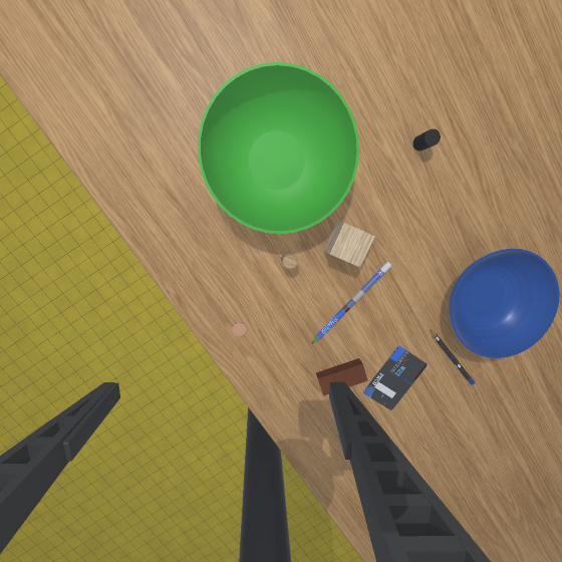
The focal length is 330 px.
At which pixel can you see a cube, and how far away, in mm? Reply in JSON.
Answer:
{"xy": [348, 243], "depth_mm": 385}

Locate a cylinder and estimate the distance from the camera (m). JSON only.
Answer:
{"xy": [289, 260], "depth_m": 0.393}

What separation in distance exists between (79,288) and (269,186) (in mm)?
923

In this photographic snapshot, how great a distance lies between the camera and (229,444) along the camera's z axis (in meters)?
1.200

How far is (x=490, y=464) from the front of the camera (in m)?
0.507

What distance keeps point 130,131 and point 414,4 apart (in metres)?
0.360

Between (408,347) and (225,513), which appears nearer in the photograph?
(408,347)

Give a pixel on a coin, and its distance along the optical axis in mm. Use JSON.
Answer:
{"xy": [239, 328], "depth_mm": 436}

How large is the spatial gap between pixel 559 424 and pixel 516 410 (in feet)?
0.254

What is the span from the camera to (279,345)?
0.447 m

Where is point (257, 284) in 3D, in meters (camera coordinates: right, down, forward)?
(-0.031, 0.005, 0.428)

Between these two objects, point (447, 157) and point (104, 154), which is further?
point (447, 157)

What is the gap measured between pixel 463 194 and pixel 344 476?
43.6 cm

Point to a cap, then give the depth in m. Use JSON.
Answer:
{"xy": [427, 139], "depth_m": 0.378}

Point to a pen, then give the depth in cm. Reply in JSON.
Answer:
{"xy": [352, 301], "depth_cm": 43.3}

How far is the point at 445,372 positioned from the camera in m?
0.471

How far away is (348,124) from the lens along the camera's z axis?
350mm

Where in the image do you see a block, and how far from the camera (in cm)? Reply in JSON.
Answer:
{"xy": [343, 373], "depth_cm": 44.2}

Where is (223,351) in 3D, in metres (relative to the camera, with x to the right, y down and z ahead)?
(-0.078, 0.096, 0.443)

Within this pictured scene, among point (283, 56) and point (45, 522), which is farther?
point (45, 522)

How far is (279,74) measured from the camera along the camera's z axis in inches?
13.43

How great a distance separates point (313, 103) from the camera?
1.197ft

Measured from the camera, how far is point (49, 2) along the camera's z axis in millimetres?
354
